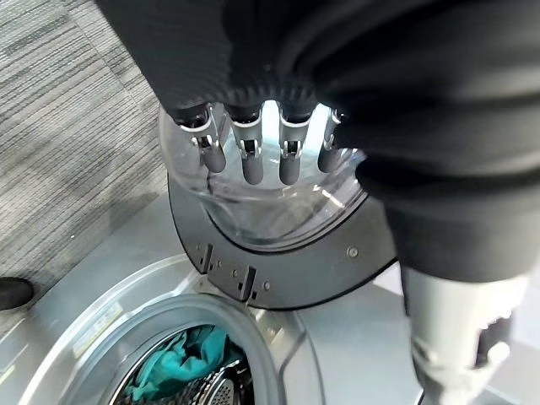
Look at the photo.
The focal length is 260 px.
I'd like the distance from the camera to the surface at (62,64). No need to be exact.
Around 47 cm.
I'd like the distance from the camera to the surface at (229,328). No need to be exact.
Around 35 cm.
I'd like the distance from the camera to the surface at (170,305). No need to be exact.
Around 39 cm.
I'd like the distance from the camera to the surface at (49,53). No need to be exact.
Around 45 cm.
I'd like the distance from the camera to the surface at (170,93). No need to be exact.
Around 8 cm.
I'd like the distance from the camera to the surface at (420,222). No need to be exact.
Around 6 cm.
